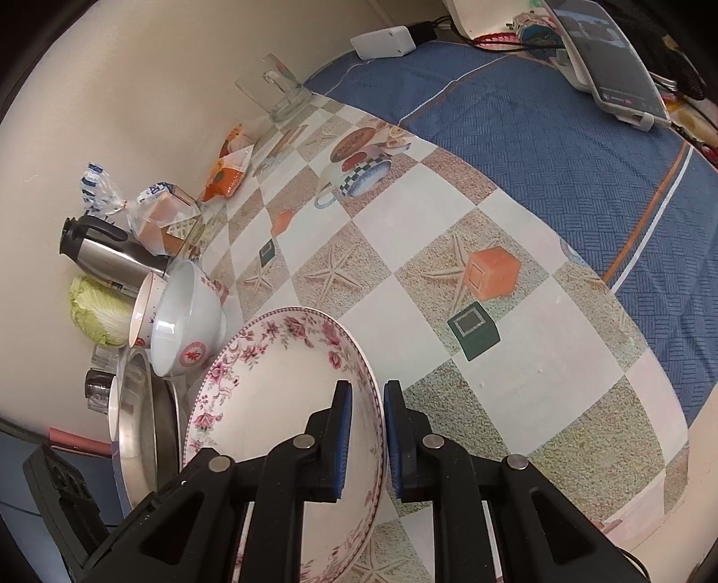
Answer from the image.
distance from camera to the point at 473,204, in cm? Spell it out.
fifteen centimetres

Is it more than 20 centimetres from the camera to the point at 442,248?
no

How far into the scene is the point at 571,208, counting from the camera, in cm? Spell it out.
eleven centimetres

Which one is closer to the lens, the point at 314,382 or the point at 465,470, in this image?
the point at 465,470

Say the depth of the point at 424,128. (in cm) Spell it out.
nineteen centimetres

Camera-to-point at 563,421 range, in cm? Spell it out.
nine centimetres

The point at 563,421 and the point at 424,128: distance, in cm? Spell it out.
twenty-three centimetres

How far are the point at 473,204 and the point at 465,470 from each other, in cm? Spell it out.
fourteen centimetres

